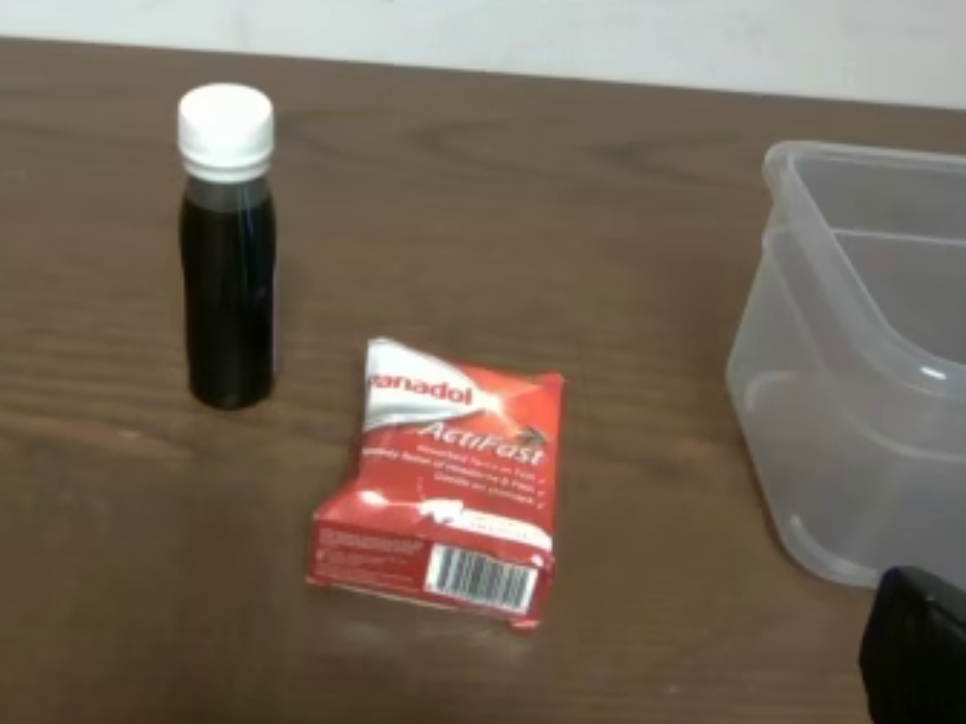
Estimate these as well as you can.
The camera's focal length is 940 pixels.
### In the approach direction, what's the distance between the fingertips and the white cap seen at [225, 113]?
The gripper's remaining advance to be level with the white cap seen at [225, 113] is 20.8 cm.

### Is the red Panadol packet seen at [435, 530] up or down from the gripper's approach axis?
To aim directly at the red Panadol packet seen at [435, 530], the end effector must shift, in its own frame, down.

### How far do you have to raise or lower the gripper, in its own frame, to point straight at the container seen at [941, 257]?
For the arm to point straight at the container seen at [941, 257], its up/down shift in the gripper's own frame is 6.4 cm down.

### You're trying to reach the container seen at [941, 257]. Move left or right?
The side of the gripper that the container seen at [941, 257] is on is the right.

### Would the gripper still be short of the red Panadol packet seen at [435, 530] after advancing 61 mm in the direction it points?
Yes.

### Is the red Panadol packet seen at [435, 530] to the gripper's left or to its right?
Relative to the end effector, the red Panadol packet seen at [435, 530] falls on the right.

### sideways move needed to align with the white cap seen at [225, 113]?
The side-to-side move that centers the gripper on the white cap seen at [225, 113] is 5.3 cm to the left.

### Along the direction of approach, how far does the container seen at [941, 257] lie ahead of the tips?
Projected onto the approach axis, the distance from the fingertips to the container seen at [941, 257] comes to 23.6 cm.

